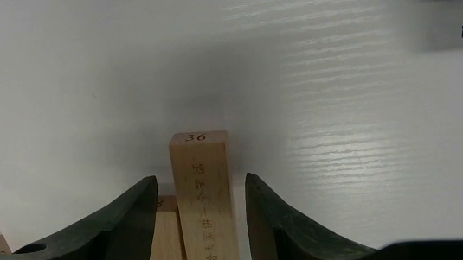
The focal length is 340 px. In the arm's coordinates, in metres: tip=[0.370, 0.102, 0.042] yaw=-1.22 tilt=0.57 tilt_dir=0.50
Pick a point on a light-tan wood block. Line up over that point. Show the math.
Light-tan wood block: at (198, 153)
Spot straight below the gripper: (201, 180)
Gap right in the image: about -0.001 m
Gap up in the image: about 0.013 m
Image right, in the arm's axes = (cos(yaw), sin(yaw)) = (cos(-1.22), sin(-1.22)) = (0.344, -0.939)
Image up, in the arm's axes = (-sin(yaw), cos(yaw)) = (0.939, 0.344)
Move = gap right * image right + gap up * image up = -0.001 * (0.344, -0.939) + 0.013 * (0.939, 0.344) = (0.012, 0.005) m
New position = tip + move = (0.370, 0.102) + (0.012, 0.005) = (0.382, 0.107) m
Length of the move = sqrt(0.012^2 + 0.005^2) = 0.013 m
Already lined up (within 0.02 m)? 0.013 < 0.02, so yes
